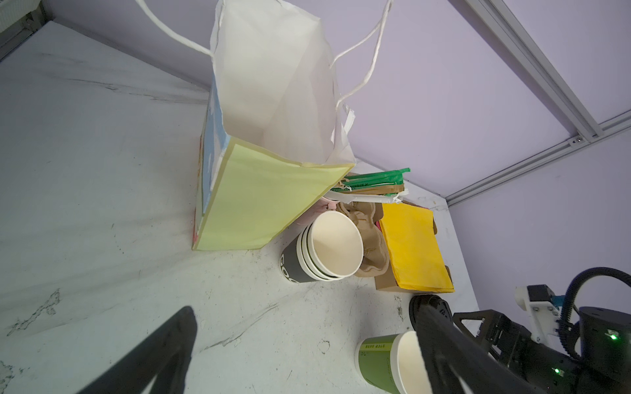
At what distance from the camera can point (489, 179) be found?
0.765 m

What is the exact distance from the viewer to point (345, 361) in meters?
0.392

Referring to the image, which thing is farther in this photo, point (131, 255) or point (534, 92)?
point (534, 92)

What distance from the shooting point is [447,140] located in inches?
24.93

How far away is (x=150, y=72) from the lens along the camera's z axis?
43.7 centimetres

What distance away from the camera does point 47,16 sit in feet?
1.287

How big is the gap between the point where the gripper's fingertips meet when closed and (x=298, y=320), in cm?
32.6

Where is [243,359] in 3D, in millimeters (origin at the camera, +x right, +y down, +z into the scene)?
(-95, 223, 319)

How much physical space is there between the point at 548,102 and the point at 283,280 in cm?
71.2

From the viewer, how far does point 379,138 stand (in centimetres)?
63.0

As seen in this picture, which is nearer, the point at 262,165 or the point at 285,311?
the point at 262,165

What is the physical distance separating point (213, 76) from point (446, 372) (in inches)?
8.08

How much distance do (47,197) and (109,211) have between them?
66mm

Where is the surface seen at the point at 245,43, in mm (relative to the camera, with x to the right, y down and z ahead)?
(-85, -185, 292)

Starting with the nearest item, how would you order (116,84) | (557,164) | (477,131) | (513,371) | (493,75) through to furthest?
1. (513,371)
2. (116,84)
3. (493,75)
4. (477,131)
5. (557,164)

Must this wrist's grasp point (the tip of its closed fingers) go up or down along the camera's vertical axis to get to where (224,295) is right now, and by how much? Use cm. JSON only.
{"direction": "down", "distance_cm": 9.5}

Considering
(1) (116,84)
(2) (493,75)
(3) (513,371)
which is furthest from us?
(2) (493,75)

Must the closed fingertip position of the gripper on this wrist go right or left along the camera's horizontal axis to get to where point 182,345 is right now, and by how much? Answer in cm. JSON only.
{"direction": "left", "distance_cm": 4.8}

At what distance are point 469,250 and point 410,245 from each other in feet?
1.364

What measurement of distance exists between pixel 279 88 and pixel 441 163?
59.6 cm

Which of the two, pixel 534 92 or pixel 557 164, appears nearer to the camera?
pixel 534 92

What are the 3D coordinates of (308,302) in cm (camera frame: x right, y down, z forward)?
(-0.2, 18.5, 40.2)

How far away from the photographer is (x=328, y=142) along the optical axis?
0.234 meters

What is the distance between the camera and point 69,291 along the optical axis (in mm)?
262

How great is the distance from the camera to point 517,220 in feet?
2.276

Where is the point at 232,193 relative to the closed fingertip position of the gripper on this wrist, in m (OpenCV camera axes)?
(-0.070, -0.051, 0.108)

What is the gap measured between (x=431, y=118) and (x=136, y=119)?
2.116ft
